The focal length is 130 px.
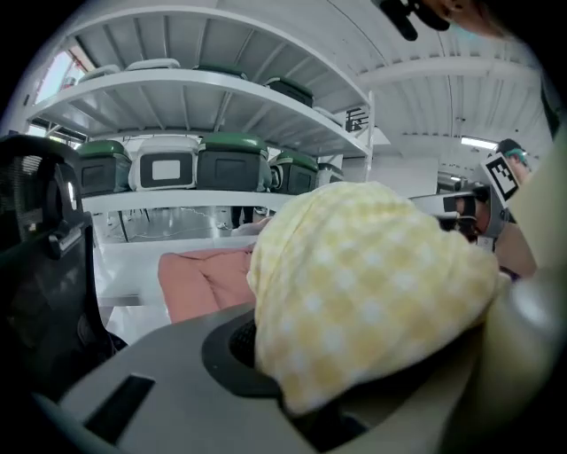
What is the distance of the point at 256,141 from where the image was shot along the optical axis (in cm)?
48.4

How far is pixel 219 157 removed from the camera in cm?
45.0

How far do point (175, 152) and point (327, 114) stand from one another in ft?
3.025

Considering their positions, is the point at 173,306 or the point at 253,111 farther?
the point at 253,111

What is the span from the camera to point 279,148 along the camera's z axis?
3.395ft

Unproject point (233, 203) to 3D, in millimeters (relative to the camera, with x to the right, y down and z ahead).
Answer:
(-183, -86, 446)

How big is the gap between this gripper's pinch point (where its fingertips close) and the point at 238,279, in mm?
333

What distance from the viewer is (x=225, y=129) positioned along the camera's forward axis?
747 millimetres

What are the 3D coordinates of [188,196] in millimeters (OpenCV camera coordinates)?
(-307, -100, 361)

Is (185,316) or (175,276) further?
(175,276)

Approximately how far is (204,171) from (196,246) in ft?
1.921

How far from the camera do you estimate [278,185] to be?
0.660m

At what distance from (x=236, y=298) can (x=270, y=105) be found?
0.755 m

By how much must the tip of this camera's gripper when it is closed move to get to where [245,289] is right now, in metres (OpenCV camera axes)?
(-0.134, 0.142, 0.282)

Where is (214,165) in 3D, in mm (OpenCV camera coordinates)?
(-274, -243, 455)

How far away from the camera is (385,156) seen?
3217mm

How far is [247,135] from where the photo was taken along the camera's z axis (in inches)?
18.72

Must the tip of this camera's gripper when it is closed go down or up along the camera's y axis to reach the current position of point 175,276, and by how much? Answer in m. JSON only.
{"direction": "down", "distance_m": 0.069}

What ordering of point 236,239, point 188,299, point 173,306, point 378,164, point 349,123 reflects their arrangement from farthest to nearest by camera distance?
point 378,164 > point 349,123 > point 236,239 > point 188,299 > point 173,306

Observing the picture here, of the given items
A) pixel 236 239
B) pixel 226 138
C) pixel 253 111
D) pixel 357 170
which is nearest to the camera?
pixel 226 138

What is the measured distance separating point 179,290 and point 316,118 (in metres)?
0.813

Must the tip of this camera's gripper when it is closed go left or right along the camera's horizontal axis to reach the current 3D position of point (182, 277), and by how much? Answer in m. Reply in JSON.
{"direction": "left", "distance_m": 0.274}

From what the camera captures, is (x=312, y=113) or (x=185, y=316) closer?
(x=185, y=316)

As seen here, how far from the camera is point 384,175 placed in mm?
3376

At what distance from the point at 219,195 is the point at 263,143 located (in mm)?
301

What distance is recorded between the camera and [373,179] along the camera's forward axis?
12.048 feet

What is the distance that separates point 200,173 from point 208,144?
11.7 cm
